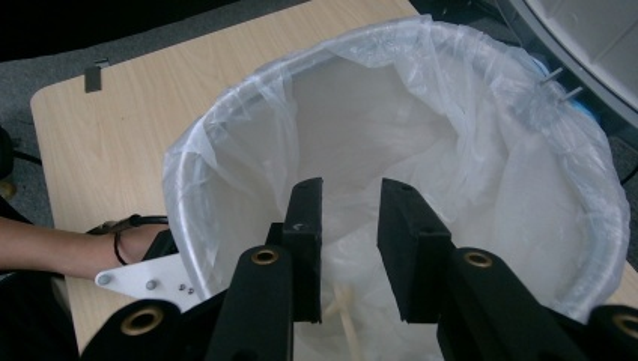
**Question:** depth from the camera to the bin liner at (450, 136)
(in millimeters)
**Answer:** 233mm

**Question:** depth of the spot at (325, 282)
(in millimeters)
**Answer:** 373mm

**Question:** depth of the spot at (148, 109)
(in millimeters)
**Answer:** 460mm

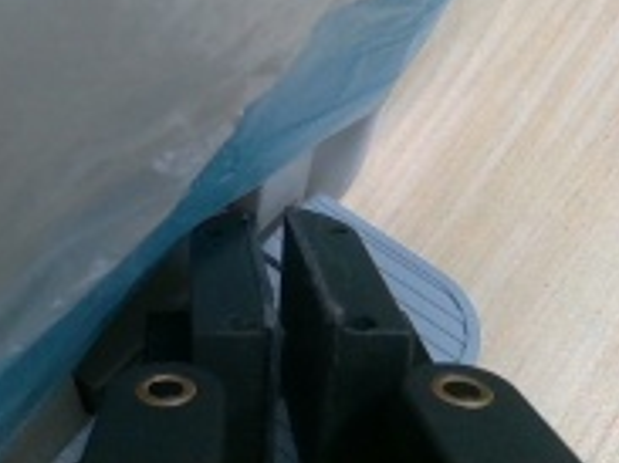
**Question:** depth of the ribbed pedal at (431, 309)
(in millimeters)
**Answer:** 125mm

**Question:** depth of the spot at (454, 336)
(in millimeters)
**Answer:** 125mm

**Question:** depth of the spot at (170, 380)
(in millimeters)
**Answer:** 69mm

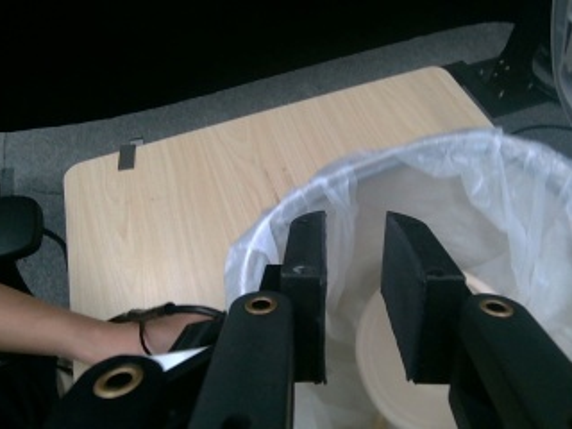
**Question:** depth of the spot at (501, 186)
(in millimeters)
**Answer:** 226mm

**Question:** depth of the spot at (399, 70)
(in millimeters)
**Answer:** 1494mm

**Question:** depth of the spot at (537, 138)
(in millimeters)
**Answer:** 1346mm

